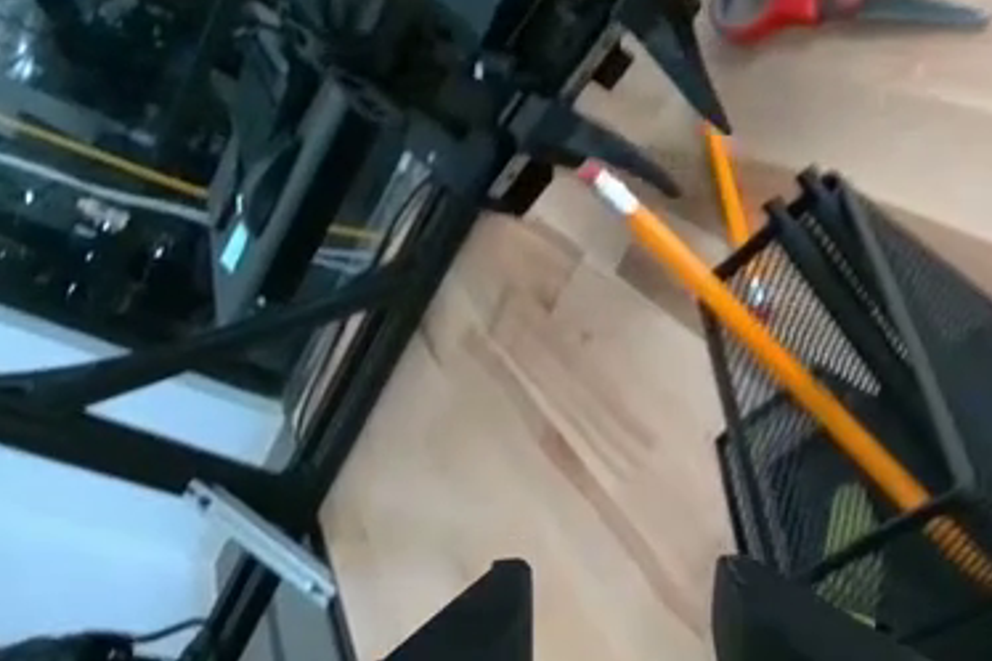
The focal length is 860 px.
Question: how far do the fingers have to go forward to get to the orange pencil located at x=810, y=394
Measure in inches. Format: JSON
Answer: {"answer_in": 5.5}

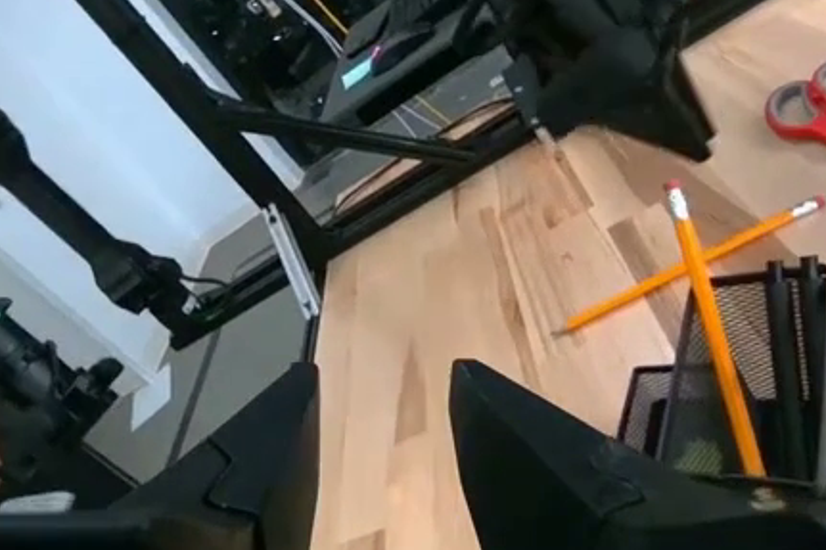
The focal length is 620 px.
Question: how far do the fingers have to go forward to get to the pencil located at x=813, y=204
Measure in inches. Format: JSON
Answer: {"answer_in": 11.9}

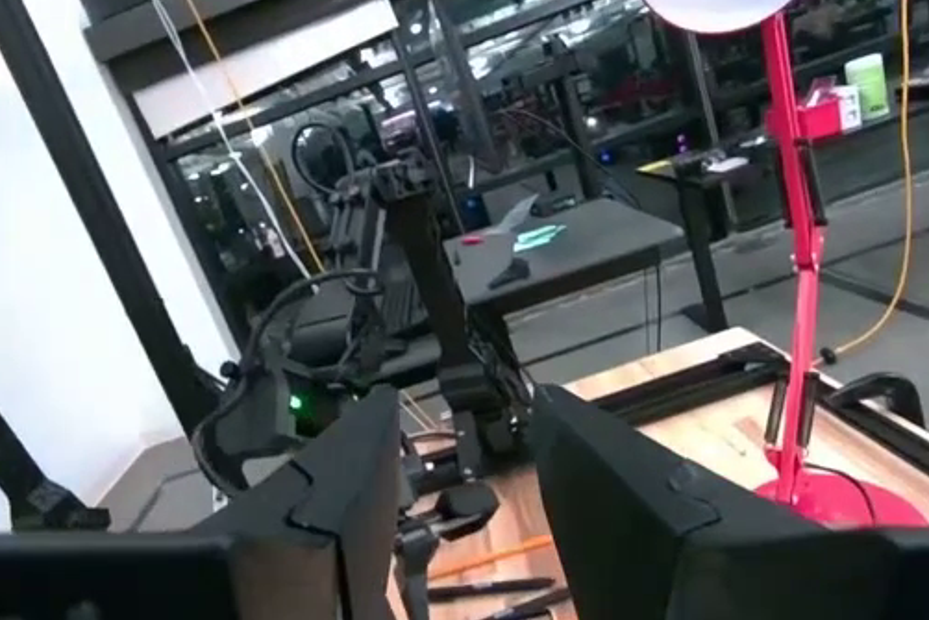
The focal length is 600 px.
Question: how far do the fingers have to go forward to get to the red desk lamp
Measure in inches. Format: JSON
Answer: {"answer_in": 15.2}

